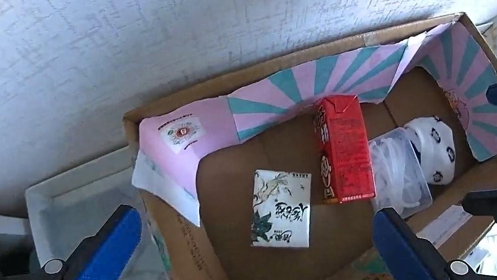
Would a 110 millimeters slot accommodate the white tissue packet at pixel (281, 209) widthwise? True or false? true
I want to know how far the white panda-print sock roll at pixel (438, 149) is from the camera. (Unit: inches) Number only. 8.8
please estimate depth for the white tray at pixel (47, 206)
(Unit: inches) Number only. 7.9
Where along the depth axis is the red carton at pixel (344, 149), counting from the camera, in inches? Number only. 7.8
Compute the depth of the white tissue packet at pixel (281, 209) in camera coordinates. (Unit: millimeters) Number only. 219
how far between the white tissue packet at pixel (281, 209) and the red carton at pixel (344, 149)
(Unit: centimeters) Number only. 7.0
